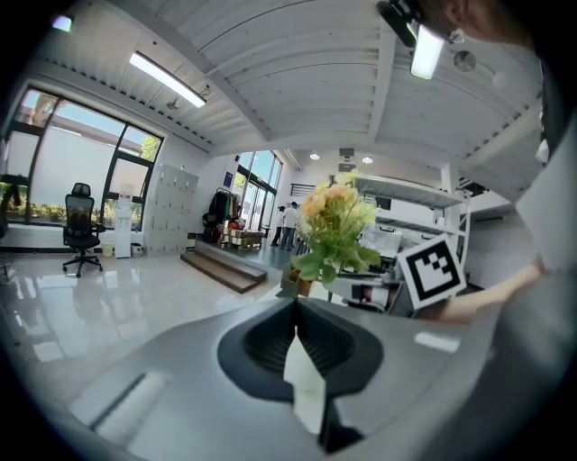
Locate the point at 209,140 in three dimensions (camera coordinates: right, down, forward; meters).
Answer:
(-2.031, -2.257, 2.689)

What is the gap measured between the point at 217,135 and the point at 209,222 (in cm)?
216.8

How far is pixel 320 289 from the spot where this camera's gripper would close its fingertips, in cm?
71.7

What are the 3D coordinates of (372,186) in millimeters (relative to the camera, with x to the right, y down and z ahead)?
(1063, -583, 1590)

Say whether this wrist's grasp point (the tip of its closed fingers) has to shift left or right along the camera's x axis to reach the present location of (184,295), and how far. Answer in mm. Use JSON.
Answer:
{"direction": "left", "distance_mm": 1396}

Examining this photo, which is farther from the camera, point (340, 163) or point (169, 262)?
point (169, 262)

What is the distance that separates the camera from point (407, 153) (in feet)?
5.287

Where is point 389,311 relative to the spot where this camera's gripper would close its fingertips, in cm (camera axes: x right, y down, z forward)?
(11.1, 4.6, 2.1)

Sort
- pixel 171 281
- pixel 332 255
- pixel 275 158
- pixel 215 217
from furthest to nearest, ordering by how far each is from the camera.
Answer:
pixel 275 158 → pixel 215 217 → pixel 171 281 → pixel 332 255

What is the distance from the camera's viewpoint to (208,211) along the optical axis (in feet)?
11.228

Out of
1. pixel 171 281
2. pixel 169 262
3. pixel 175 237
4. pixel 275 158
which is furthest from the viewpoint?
pixel 275 158

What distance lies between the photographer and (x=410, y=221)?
4.028 feet

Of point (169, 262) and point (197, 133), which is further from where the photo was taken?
point (197, 133)

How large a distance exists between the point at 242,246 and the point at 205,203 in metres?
1.607

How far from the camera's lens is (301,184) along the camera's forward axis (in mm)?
5989

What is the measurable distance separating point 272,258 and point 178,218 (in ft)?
7.392

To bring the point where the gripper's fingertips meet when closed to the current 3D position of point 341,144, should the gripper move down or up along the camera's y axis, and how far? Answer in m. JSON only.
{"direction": "up", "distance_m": 1.482}

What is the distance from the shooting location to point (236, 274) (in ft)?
7.378

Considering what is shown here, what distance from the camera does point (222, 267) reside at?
2.365m

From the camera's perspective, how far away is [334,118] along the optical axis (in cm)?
166.8

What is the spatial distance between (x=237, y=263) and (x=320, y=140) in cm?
271.9

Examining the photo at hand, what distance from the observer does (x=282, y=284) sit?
23.23 inches

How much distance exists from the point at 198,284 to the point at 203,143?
3.212 meters

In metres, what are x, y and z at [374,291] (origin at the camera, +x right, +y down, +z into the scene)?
(0.108, 0.079, 0.153)

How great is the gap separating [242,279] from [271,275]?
551mm

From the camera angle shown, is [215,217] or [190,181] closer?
[190,181]

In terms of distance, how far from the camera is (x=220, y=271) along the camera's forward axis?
2.209m
